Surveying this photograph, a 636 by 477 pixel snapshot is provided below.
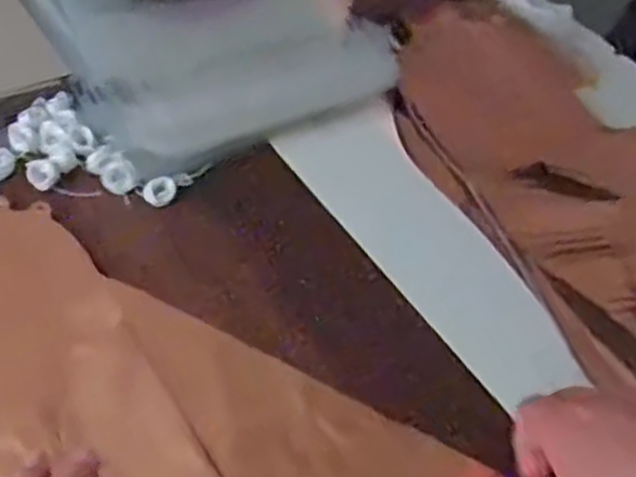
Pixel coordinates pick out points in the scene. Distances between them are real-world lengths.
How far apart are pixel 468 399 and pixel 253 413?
12.4 cm

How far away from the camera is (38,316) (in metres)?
0.417

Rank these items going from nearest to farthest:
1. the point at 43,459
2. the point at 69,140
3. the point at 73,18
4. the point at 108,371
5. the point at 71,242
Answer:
the point at 43,459
the point at 108,371
the point at 71,242
the point at 69,140
the point at 73,18

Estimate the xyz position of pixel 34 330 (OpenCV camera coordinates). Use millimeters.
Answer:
(-157, 51, 411)

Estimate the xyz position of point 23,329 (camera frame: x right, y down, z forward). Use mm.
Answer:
(-163, 50, 410)

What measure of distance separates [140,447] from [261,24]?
36.1cm

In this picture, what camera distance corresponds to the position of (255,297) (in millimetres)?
463

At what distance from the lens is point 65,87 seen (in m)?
0.521

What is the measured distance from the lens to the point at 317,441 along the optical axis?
415 mm

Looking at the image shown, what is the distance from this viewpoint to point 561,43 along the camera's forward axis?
69.9 cm

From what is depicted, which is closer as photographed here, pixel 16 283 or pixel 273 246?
pixel 16 283

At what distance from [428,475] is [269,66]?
1.067ft

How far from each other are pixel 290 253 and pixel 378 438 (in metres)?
0.124

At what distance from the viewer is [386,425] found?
433mm

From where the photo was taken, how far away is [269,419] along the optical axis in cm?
41.1

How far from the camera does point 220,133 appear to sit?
1.822 ft

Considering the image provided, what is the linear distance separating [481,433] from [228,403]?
5.48 inches

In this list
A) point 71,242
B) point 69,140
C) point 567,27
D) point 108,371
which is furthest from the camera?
point 567,27

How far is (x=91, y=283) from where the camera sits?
1.431 feet

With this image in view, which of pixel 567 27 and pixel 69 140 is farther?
pixel 567 27

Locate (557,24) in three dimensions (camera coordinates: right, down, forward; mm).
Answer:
(192, -177, 710)

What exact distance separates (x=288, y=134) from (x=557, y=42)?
0.259m
